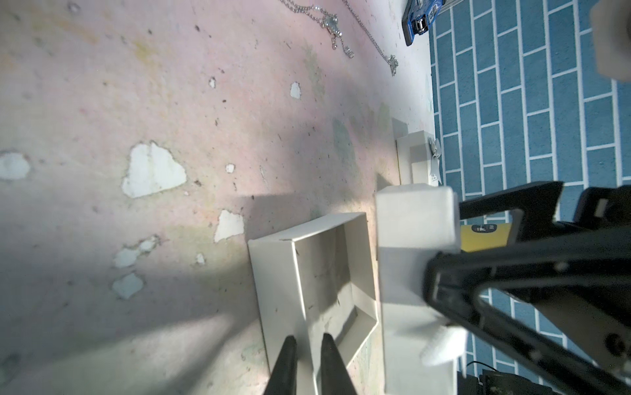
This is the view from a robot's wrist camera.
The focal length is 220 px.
Prompt: How would you describe where the box at (292, 257) is, relative to the fingers, on all three gripper axes, in mm? Digits only. Count left and up and forward as positive.
Response: [+7, +32, +11]

